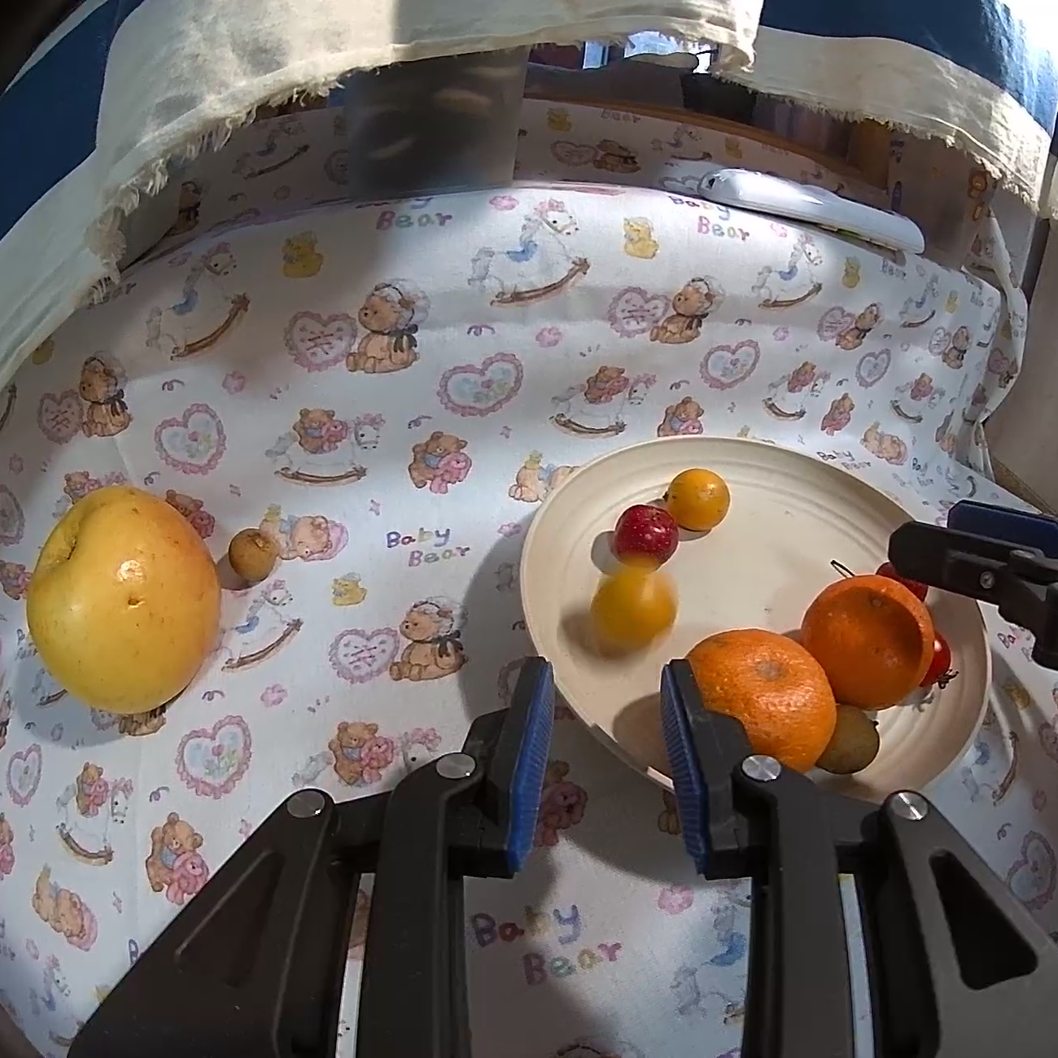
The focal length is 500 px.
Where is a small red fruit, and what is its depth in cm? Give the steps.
Position in the image: (645, 534)
Edge pixels: (614, 531), (679, 539)
Apparent size = √((679 − 614)² + (539 − 531)²) = 65 px
Physical size ≈ 2.7 cm
Distance from the camera = focal length × physical size ÷ apparent size = 500 × 2.7 ÷ 65 = 20.8 cm
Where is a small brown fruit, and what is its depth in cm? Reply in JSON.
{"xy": [253, 554], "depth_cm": 17.9}
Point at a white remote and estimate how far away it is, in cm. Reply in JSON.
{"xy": [815, 207], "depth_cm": 19.2}
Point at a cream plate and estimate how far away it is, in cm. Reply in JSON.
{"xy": [808, 521], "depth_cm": 24.0}
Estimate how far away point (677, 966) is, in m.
0.100
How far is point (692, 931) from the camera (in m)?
0.108
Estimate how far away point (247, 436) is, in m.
0.165
